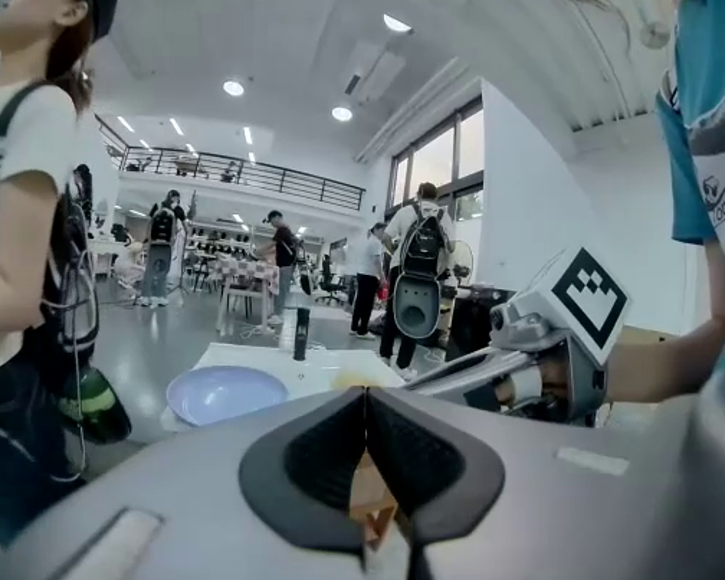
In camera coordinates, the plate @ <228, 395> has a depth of 0.40 m.
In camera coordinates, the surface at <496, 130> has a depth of 2.29 m.
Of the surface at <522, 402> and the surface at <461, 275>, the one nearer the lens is the surface at <522, 402>.
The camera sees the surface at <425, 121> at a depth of 3.85 m.
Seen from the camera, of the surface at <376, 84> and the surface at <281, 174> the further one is the surface at <281, 174>.
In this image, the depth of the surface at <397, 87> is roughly 3.71 m.
